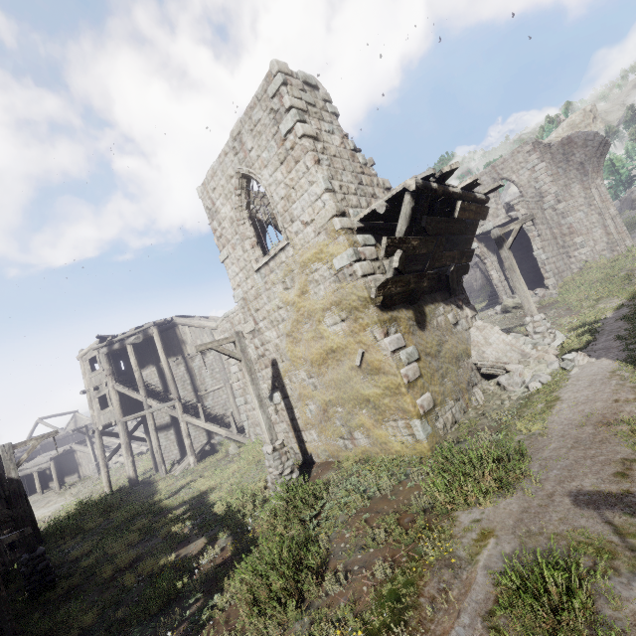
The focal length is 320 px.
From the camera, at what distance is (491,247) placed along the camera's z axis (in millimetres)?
24672

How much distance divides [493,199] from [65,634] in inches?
1313

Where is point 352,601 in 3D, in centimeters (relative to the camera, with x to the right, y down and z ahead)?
(50, 417, 467)

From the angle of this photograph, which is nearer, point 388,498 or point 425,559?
point 425,559

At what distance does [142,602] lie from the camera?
24.1ft

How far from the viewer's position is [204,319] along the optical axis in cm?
2595

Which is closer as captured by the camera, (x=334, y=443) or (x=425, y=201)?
(x=425, y=201)

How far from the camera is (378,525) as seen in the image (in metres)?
6.11

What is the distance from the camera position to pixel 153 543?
10641 mm

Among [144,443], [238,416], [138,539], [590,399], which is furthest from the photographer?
[144,443]

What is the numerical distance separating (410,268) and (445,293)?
300 cm

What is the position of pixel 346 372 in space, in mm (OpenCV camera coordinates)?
(810, 1549, 9094)

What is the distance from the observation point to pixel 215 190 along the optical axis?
1217 centimetres

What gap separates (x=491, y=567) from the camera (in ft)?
13.3

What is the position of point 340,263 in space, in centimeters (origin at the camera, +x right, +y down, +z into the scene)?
(60, -144, 848)

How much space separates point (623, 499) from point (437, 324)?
20.0ft

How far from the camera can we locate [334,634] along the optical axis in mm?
4113

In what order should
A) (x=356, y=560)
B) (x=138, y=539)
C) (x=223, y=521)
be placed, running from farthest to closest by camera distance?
(x=138, y=539), (x=223, y=521), (x=356, y=560)

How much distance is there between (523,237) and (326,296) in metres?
24.3

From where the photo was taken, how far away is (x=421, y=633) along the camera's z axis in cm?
365

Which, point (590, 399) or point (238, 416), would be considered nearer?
point (590, 399)

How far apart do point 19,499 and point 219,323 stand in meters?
9.57

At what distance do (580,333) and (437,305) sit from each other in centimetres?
528
